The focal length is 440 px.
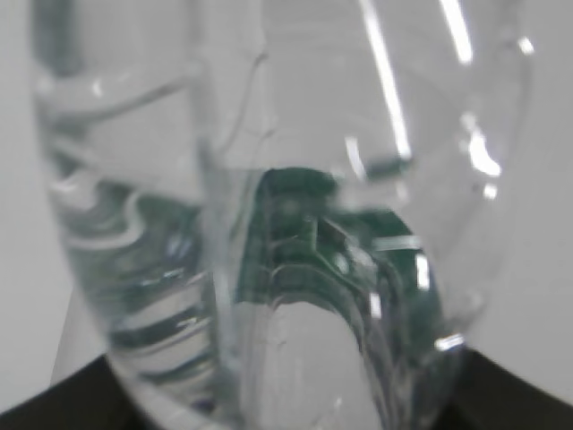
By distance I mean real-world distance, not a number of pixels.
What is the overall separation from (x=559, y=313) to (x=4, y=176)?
0.46 m

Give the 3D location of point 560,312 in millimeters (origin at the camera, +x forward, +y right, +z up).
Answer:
(309, 190, -79)

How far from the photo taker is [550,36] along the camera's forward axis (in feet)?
1.13

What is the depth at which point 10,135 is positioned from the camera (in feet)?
1.33

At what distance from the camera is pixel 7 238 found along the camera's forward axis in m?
0.40

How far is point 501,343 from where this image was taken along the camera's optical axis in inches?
12.58

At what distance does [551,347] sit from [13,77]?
0.50 meters

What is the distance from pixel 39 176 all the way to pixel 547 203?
461mm

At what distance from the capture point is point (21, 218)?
41.7 centimetres

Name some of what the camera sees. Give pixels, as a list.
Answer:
- bottle [269, 225]

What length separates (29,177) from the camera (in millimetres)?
435

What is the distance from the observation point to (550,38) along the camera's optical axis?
0.34 meters

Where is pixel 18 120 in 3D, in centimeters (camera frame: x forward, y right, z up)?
(41.9, -25.6, 7.4)

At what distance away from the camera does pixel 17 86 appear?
1.376ft

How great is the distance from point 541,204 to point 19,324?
458 mm
